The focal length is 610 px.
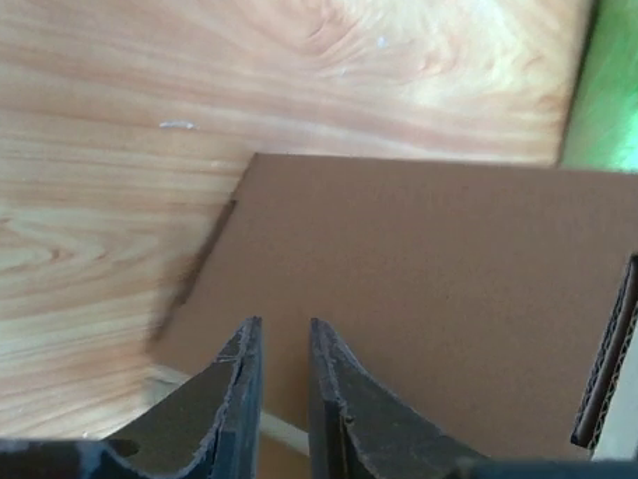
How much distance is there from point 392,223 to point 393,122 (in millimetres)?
129

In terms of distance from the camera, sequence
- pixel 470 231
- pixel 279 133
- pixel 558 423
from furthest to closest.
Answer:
pixel 279 133
pixel 470 231
pixel 558 423

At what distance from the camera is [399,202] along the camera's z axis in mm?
167

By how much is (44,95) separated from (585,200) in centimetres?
12.9

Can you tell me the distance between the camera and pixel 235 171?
0.206 metres

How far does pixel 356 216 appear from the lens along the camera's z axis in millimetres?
173

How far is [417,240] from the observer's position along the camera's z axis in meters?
0.157

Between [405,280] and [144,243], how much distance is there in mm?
81

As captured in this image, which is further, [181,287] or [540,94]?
[540,94]

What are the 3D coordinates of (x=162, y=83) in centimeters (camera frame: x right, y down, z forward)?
(-4.5, -4.5, 17.3)

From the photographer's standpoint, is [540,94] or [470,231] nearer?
[470,231]

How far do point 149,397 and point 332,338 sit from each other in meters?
0.102

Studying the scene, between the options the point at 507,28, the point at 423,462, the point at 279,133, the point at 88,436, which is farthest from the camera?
the point at 507,28

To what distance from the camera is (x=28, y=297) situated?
0.512ft

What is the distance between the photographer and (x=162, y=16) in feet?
0.544

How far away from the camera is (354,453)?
0.072 metres

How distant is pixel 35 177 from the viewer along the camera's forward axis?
14.9cm

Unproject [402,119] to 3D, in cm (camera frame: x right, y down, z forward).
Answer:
(3.8, -5.6, 28.6)

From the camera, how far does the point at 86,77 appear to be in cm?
15.3

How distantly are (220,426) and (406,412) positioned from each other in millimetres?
28

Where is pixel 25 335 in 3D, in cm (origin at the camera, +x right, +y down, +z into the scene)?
(-7.9, 2.6, 15.8)

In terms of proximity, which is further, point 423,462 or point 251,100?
point 251,100

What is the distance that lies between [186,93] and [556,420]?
0.433ft
